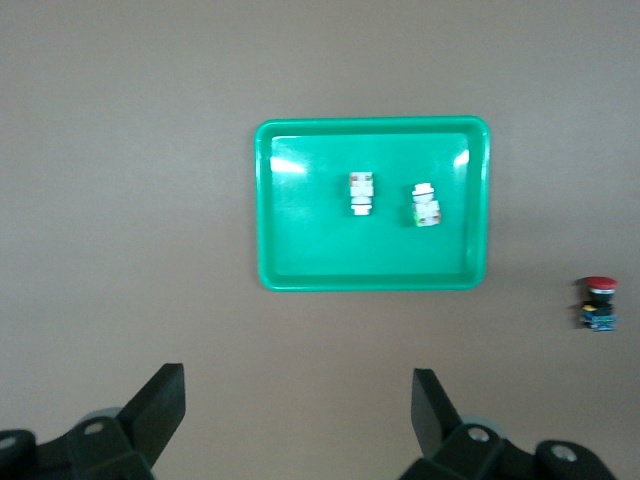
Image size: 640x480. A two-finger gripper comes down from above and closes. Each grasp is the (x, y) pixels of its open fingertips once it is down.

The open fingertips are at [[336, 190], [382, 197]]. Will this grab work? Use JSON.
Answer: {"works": true}

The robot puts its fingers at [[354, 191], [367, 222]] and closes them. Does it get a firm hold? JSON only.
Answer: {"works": false, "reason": "finger_hits_object"}

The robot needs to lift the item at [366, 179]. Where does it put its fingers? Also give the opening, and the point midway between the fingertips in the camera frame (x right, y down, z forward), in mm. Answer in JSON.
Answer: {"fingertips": [[343, 193], [376, 193]], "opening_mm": 50, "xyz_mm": [55, -76, 580]}

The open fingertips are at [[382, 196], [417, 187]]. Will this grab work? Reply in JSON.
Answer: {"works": false, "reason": "finger_hits_object"}

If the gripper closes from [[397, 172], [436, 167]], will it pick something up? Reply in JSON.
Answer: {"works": false, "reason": "misses"}

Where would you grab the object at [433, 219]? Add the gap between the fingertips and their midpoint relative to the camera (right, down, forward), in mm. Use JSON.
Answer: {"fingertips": [[404, 206], [439, 200]], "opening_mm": 53, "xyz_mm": [148, -60, 580]}

